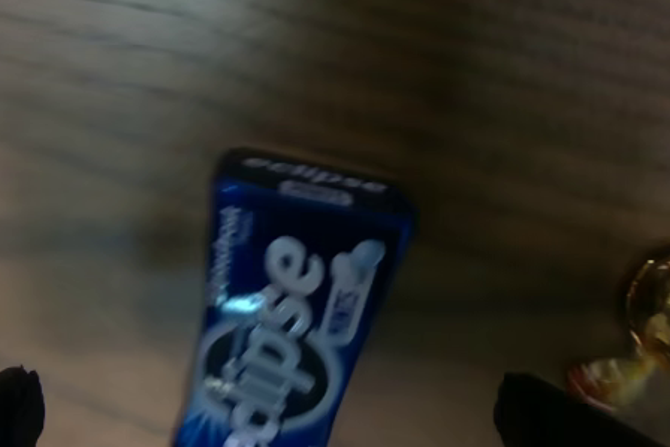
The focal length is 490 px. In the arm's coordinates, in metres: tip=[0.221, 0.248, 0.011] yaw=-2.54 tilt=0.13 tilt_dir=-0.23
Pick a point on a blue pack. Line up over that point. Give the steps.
Blue pack: pixel (292, 316)
Where the gripper would land: (279, 348)
Offset right in the image ≈ 0.002 m
Offset up in the image ≈ 0.008 m
Image right, in the arm's axes = (cos(yaw), sin(yaw)) = (cos(-2.54), sin(-2.54)) = (-0.824, -0.566)
Image up, in the arm's axes = (-sin(yaw), cos(yaw)) = (0.566, -0.824)
Move = offset right * image right + offset up * image up = 0.002 * (-0.824, -0.566) + 0.008 * (0.566, -0.824) = (0.003, -0.008) m
Goal = tip + move = (0.221, 0.248) + (0.003, -0.008) = (0.224, 0.240) m
Length of the move = sqrt(0.003^2 + (-0.008)^2) = 0.009 m
Lined up before moving (within 0.02 m)? 0.009 < 0.02, so yes
